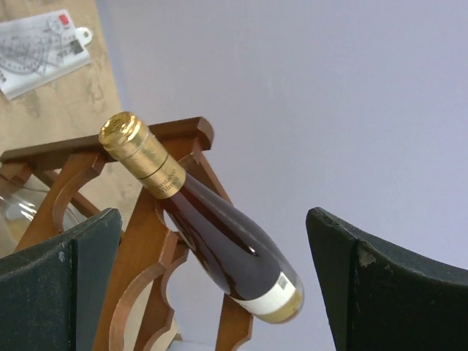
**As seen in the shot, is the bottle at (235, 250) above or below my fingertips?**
below

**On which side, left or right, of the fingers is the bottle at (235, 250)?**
right

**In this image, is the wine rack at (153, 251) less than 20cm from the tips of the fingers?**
yes

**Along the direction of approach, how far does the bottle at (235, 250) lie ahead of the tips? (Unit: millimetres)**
about 42mm

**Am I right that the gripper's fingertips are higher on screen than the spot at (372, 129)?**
no

